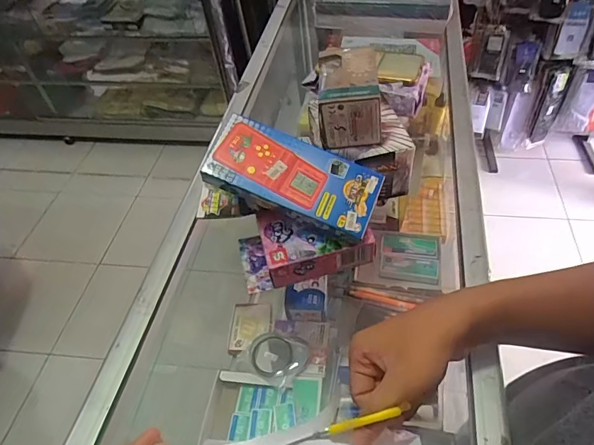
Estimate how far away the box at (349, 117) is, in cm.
46.7
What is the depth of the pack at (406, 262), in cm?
71.9
